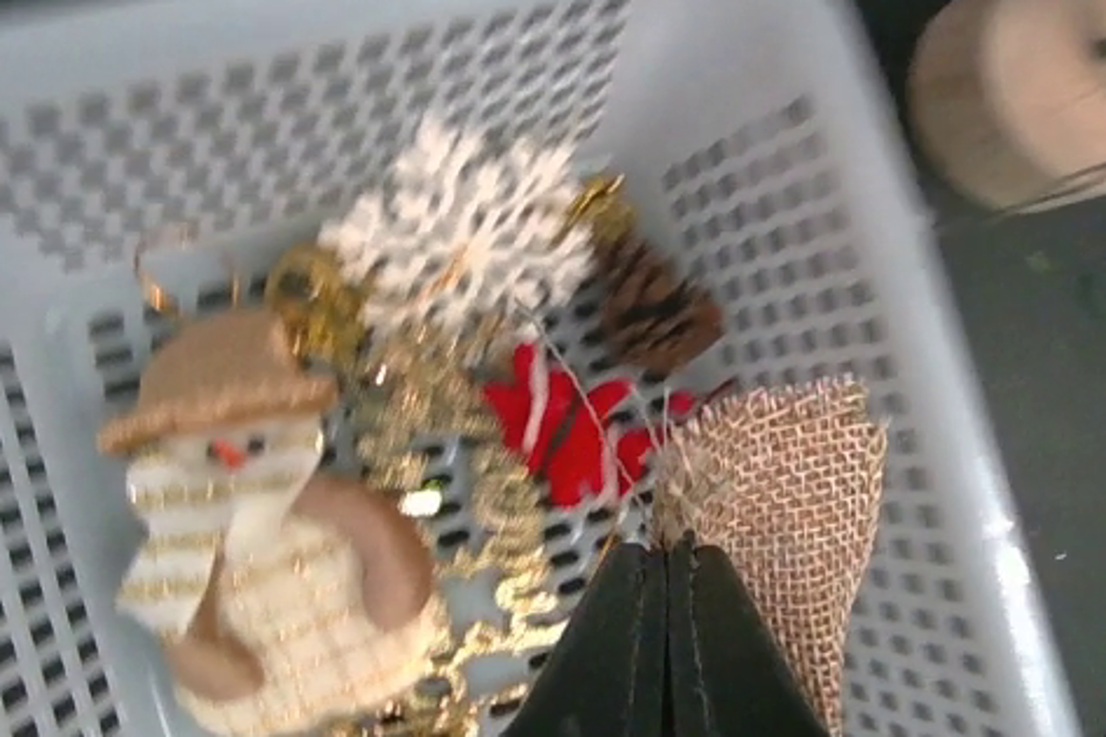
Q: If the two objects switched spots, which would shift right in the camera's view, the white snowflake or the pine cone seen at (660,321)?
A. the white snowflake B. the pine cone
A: A
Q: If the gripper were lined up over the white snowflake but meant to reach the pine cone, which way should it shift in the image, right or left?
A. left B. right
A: B
